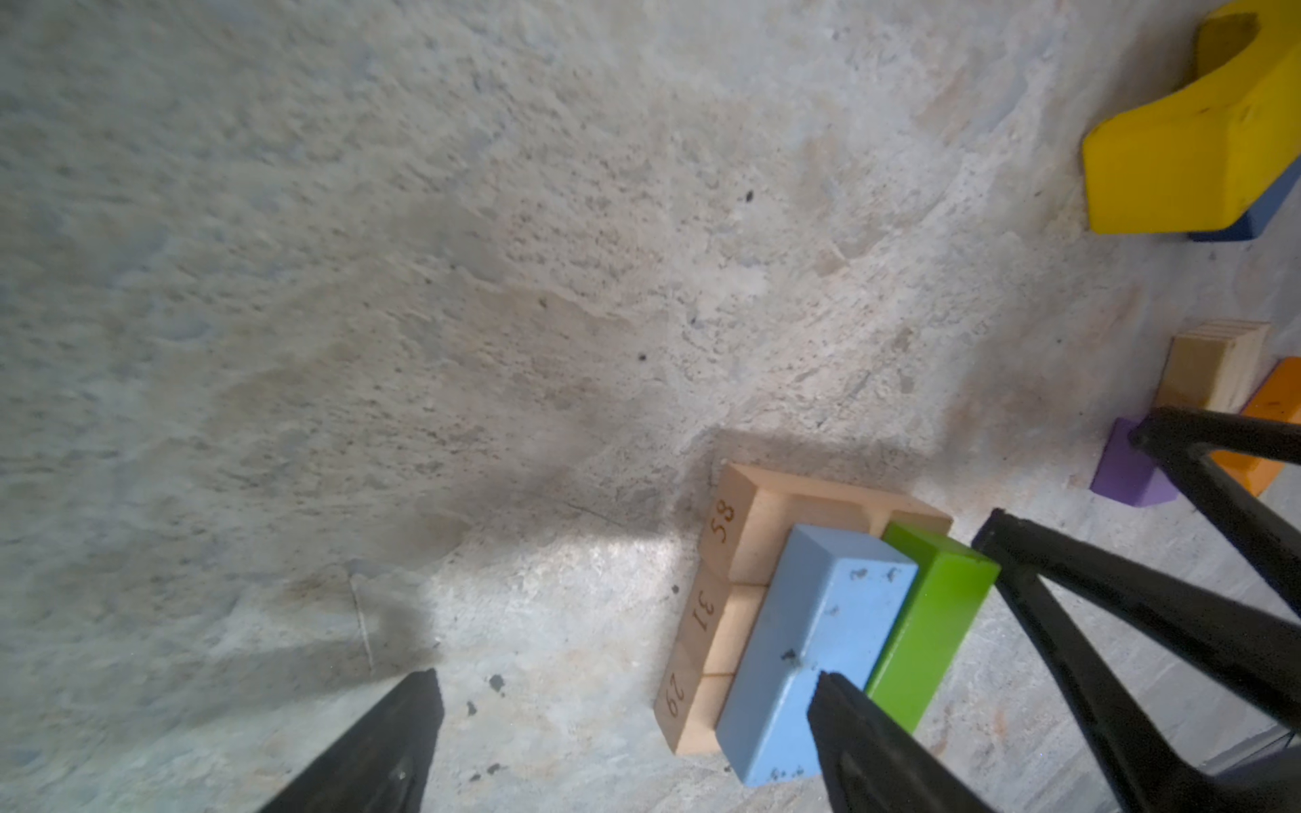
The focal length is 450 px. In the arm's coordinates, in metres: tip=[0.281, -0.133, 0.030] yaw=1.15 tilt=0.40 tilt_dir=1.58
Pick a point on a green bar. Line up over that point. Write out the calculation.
Green bar: pixel (929, 612)
Going straight down, the gripper lands at: (587, 618)
Offset right in the picture ~ 0.083 m
Offset up in the picture ~ 0.001 m
Picture right, in the arm's axes = (cos(yaw), sin(yaw)) = (cos(1.15), sin(1.15)) = (0.408, 0.913)
Picture up, in the arm's axes = (-sin(yaw), cos(yaw)) = (-0.913, 0.408)
Move = offset right * picture right + offset up * picture up = 0.083 * (0.408, 0.913) + 0.001 * (-0.913, 0.408) = (0.033, 0.076) m
Goal = tip + move = (0.281, -0.133) + (0.033, 0.076) = (0.314, -0.057) m
Length of the move = sqrt(0.033**2 + 0.076**2) = 0.083 m
Lined up before moving (within 0.02 m)? 0.083 >= 0.02, so no
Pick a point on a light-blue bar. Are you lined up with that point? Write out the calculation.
Light-blue bar: pixel (817, 634)
Going straight down, the gripper lands at: (587, 618)
Offset right in the picture ~ 0.046 m
Offset up in the picture ~ 0.005 m (as if seen from straight overhead; perspective puts the point's pixel below the landing spot)
Picture right, in the arm's axes = (cos(yaw), sin(yaw)) = (cos(1.15), sin(1.15)) = (0.408, 0.913)
Picture up, in the arm's axes = (-sin(yaw), cos(yaw)) = (-0.913, 0.408)
Move = offset right * picture right + offset up * picture up = 0.046 * (0.408, 0.913) + 0.005 * (-0.913, 0.408) = (0.014, 0.044) m
Goal = tip + move = (0.281, -0.133) + (0.014, 0.044) = (0.295, -0.089) m
Length of the move = sqrt(0.014**2 + 0.044**2) = 0.046 m
Lined up (within 0.02 m)? 0.046 >= 0.02, so no
